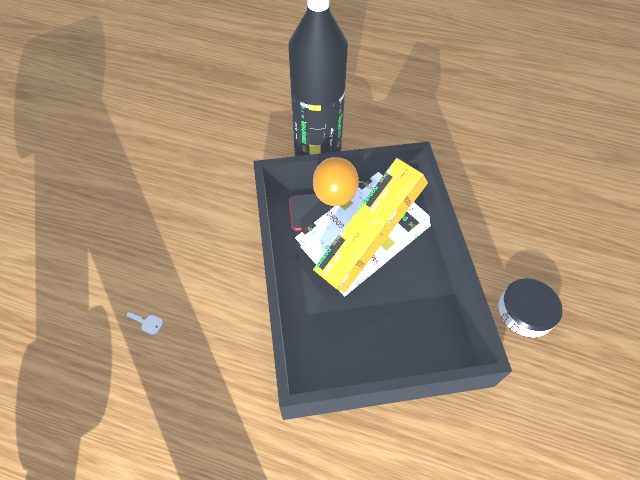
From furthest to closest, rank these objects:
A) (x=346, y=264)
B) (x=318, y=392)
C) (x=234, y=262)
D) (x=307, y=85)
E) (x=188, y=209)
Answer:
(x=188, y=209) → (x=234, y=262) → (x=307, y=85) → (x=346, y=264) → (x=318, y=392)

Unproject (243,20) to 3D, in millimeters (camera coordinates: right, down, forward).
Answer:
(-177, -507, 1128)

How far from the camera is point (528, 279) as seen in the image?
74.0 centimetres

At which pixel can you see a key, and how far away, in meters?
(148,323), 0.732 meters

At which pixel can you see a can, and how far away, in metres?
[530,307], 0.716 metres

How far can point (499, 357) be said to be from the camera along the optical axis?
63.5cm

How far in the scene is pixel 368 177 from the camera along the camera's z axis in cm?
87.1

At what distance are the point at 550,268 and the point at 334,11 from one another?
764 mm

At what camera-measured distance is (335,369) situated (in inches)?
27.50

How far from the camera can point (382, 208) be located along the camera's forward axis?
2.232ft

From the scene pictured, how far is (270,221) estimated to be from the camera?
2.728ft

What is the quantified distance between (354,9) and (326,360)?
849 mm

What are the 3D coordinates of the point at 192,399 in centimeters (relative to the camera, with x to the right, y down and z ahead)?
(-17.7, 22.1, 67.8)

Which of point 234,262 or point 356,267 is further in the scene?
point 234,262

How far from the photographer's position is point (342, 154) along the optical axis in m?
0.82

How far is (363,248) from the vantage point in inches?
26.65

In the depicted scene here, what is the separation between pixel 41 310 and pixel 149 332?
176 mm

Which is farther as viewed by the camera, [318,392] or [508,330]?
[508,330]

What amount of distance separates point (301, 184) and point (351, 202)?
0.12 meters
